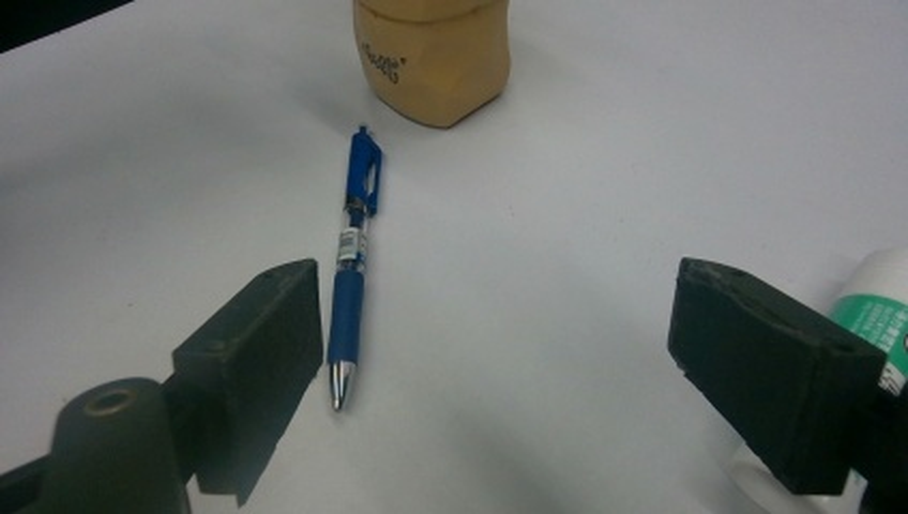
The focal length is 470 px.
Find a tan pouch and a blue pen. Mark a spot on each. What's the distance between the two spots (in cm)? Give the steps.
Tan pouch: at (429, 41), depth ≈ 20.6 cm
Blue pen: at (365, 174), depth ≈ 21.9 cm
Difference across the image ≈ 6.5 cm
Depth difference = 21.9 - 20.6 = 1.3 cm
Distance = √(difference across the image² + depth difference²) = √(6.5² + 1.3²) = 6.6 cm
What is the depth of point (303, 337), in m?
0.084
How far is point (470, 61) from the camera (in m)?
0.218
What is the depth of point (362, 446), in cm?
15.3
